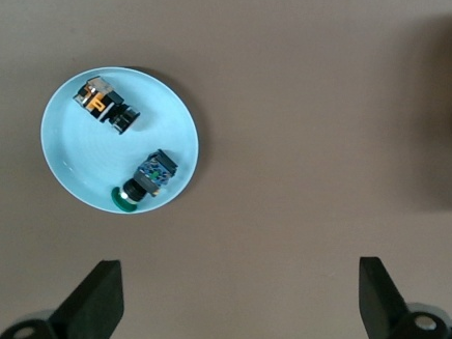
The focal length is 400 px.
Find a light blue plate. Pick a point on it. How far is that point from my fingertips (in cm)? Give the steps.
Where the fingertips would meet: pixel (243, 267), depth ≈ 16.4 cm
Light blue plate: pixel (91, 158), depth ≈ 49.4 cm
Ahead = object depth - fingertip depth = 49.4 - 16.4 = 33.0 cm
Right of the fingertips ≈ -20.8 cm
Down from the fingertips ≈ -1.0 cm
Total distance = √(ahead² + right² + down²) = √(33.0² + (-20.8)² + (-1.0)²) = 39.0 cm
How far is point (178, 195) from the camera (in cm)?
51.7
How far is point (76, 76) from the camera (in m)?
0.449
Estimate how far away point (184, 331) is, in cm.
57.7
